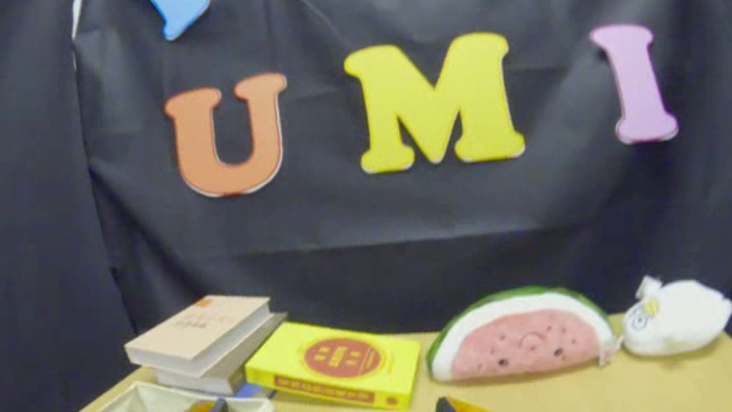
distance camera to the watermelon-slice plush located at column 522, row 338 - 586 mm
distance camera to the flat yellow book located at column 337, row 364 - 632 mm
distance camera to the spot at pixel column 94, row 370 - 904 mm
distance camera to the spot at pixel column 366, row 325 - 965 mm
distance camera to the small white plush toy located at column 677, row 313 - 519 mm
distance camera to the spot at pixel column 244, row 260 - 1002 mm
